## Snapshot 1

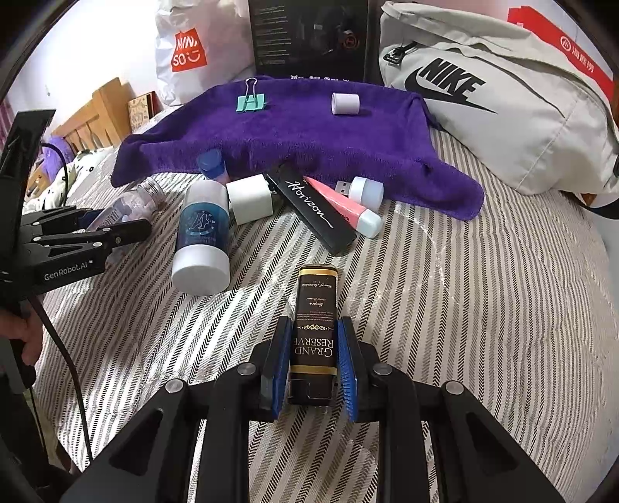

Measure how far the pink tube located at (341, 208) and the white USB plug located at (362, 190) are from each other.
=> Straight line: 20 mm.
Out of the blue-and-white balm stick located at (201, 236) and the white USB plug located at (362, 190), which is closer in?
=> The blue-and-white balm stick, by the look of it.
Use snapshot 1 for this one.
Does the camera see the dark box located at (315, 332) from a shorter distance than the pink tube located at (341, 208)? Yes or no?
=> Yes
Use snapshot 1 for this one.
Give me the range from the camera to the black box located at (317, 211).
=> That's 153 mm.
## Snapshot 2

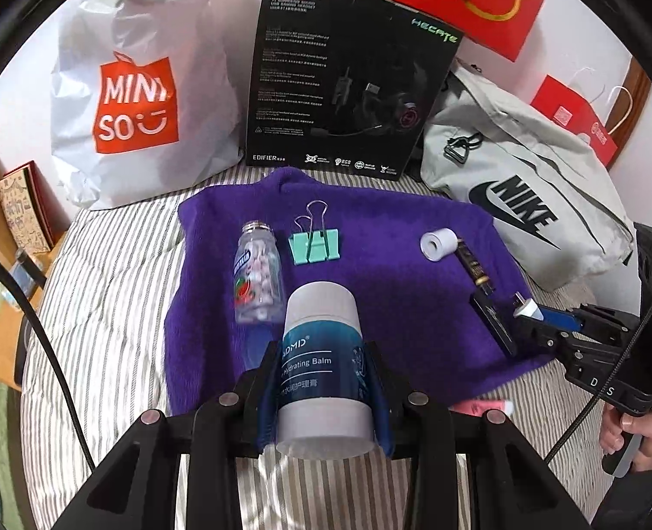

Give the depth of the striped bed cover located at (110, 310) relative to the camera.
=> I'd say 173 mm.
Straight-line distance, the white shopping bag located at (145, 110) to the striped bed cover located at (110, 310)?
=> Looks like 170 mm.
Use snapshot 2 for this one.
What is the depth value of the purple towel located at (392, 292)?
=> Roughly 235 mm.
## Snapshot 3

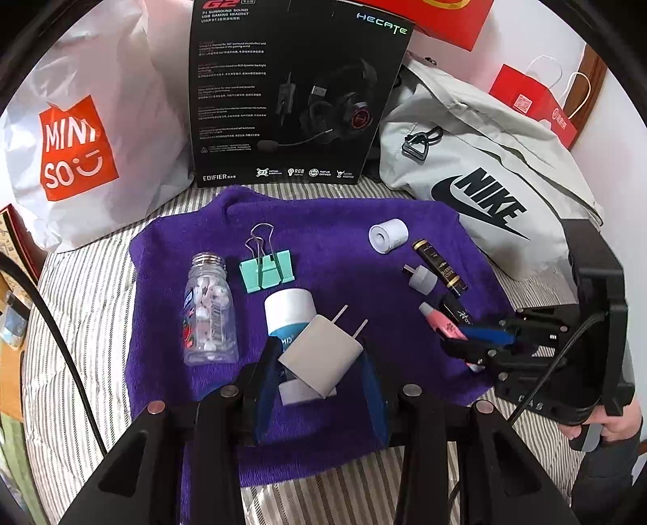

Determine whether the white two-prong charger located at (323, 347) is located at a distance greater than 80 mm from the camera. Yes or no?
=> Yes
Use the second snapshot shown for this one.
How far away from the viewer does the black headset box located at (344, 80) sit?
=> Approximately 232 mm.
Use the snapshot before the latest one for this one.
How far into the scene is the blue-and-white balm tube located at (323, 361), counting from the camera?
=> Its depth is about 89 mm.
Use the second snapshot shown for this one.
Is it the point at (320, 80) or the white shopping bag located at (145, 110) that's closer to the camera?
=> The white shopping bag located at (145, 110) is the nearer one.
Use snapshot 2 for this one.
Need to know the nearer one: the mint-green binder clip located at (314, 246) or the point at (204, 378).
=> Should be the point at (204, 378).
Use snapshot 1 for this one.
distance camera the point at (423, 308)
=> About 130 mm from the camera.
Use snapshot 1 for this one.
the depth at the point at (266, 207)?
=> That's 163 mm.
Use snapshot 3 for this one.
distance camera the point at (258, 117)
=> Around 209 mm.
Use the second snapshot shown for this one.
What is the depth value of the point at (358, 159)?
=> It's roughly 321 mm from the lens.
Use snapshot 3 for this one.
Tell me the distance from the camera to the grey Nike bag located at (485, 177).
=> The depth is 231 mm.
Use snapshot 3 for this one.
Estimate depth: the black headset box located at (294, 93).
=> 194 mm, roughly.
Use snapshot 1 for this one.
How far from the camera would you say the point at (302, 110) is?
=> 273 mm.
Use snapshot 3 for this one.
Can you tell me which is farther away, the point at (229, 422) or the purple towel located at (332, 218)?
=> The farther one is the purple towel located at (332, 218).
